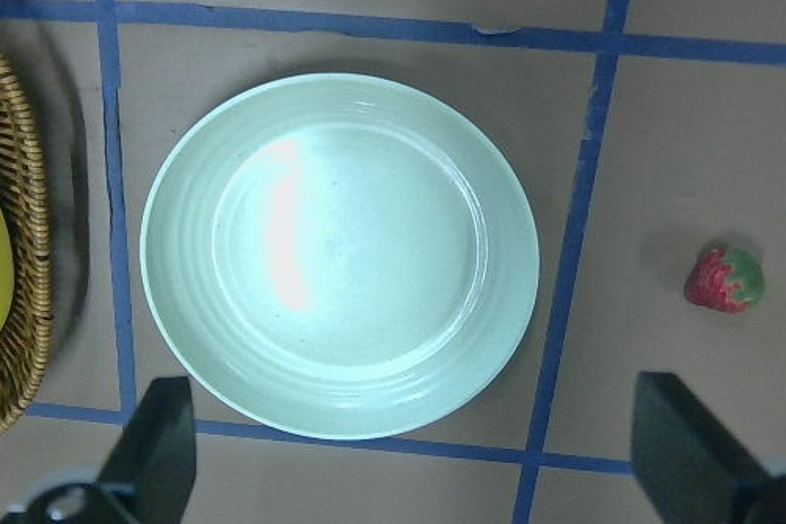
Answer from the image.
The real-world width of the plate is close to 20 centimeters.
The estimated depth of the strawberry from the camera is 35 centimeters.
